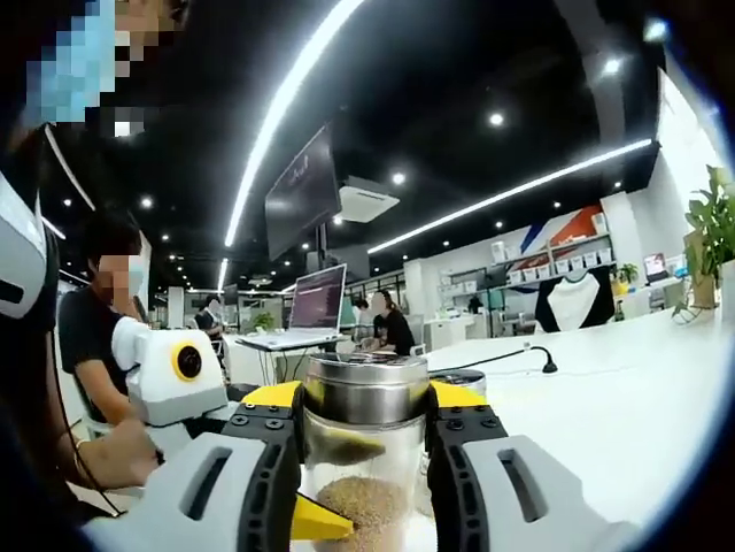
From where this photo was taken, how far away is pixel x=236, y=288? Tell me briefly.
About 3.92m from the camera.
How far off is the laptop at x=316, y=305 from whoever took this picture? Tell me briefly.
It's roughly 0.89m from the lens.
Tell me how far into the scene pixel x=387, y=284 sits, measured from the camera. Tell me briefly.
It's 6.16m away.
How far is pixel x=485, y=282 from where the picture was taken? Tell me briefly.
Pixel x=485, y=282 sits about 3.63m away.
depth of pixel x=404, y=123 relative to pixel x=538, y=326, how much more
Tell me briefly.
Around 1.40m, I think.
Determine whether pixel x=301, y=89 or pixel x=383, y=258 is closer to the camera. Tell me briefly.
Pixel x=301, y=89 is the nearer one.
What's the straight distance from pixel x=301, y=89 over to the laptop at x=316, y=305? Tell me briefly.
~2.16m
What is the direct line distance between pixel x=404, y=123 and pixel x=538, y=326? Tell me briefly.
About 2.48m apart.
